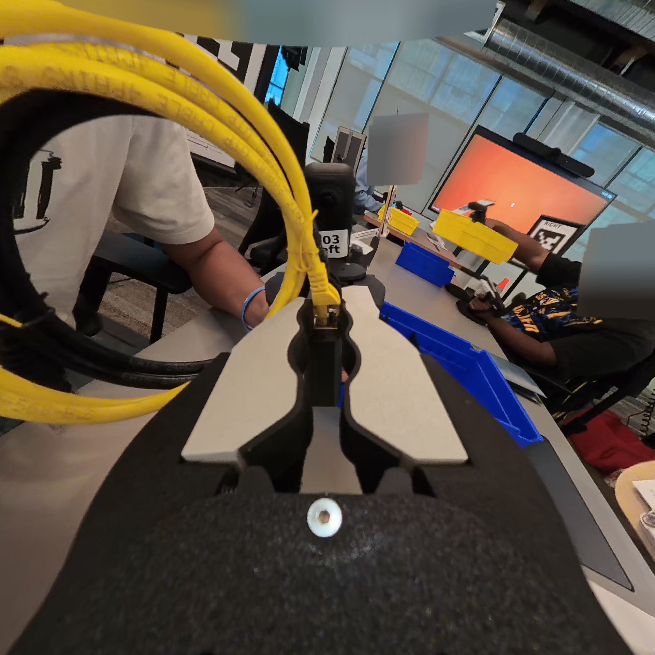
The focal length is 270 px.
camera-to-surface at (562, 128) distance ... 145.4 in
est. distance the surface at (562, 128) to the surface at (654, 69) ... 32.6 in
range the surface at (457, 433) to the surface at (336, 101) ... 222.3 in
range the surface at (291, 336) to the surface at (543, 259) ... 51.7 in
